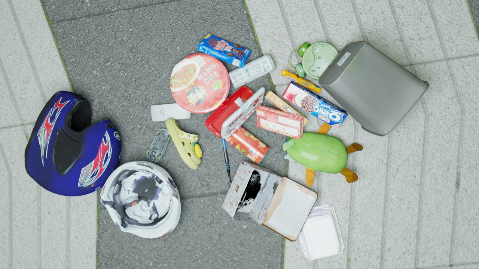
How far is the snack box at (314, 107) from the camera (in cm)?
109.4
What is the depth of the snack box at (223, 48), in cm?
110.1
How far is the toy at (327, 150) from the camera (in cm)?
108.9
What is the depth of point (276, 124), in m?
1.07
